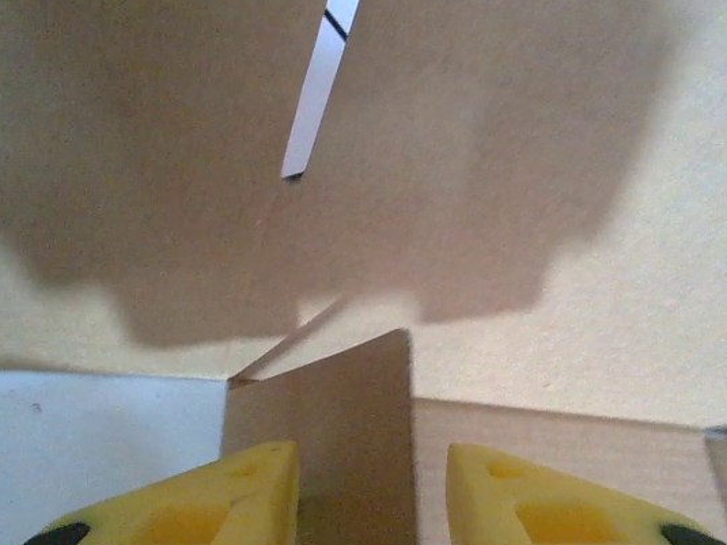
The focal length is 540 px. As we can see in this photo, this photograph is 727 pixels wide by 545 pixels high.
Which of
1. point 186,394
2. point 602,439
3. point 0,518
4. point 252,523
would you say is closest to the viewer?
point 252,523

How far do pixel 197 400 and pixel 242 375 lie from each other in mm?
11

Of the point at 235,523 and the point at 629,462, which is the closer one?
the point at 235,523

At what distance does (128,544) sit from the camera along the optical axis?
6.1 cm

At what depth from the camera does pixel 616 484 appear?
156mm

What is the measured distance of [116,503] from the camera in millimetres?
70

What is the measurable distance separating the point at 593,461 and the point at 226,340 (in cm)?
11.2

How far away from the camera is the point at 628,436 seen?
164 millimetres

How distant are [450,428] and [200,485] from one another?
0.082m

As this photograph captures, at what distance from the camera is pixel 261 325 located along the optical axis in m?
0.111

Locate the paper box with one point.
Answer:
(544, 216)

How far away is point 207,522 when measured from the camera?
0.231ft

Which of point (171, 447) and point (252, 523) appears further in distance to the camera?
point (171, 447)

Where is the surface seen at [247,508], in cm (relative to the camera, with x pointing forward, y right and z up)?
(6.8, -1.5, -3.0)

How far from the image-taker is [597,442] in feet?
0.521

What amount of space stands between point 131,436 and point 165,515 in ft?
0.163

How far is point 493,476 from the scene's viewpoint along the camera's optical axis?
0.077 metres

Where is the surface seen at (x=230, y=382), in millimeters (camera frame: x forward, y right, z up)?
(127, -32, -26)
